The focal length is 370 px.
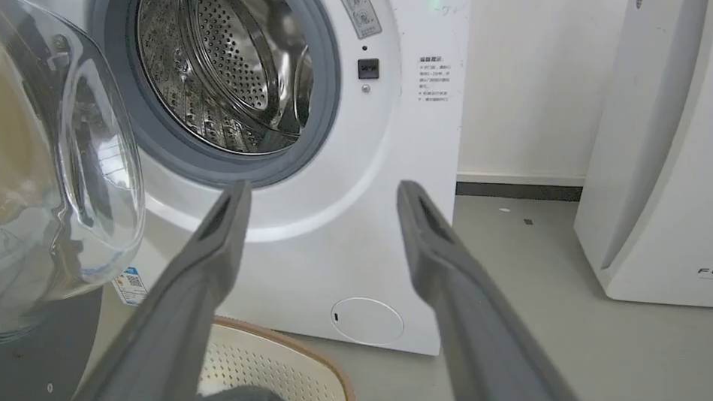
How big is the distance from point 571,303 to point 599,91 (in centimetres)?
45.5

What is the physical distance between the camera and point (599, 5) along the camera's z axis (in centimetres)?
74.7

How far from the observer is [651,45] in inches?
21.47

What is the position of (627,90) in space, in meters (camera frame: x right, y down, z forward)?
(0.438, -0.179, 0.619)

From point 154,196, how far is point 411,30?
17.49 inches

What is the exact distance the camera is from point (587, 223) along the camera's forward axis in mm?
797

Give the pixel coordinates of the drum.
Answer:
(228, 53)

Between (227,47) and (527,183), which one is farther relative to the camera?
(527,183)

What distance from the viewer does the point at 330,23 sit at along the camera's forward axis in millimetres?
376

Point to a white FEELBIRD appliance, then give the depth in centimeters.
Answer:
(702, 128), 50.3 centimeters

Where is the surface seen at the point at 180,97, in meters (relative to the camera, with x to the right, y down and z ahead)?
(-0.360, -0.211, 0.710)

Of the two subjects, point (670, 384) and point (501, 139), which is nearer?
point (670, 384)

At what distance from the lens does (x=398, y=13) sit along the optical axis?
341 mm

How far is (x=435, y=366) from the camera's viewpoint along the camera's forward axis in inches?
24.97

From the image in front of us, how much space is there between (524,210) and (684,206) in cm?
40.5

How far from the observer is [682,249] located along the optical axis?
62.0 cm

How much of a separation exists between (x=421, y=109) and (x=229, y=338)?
0.415 meters

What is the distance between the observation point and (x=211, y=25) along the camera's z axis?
2.436ft

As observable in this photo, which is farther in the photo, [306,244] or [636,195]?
[636,195]
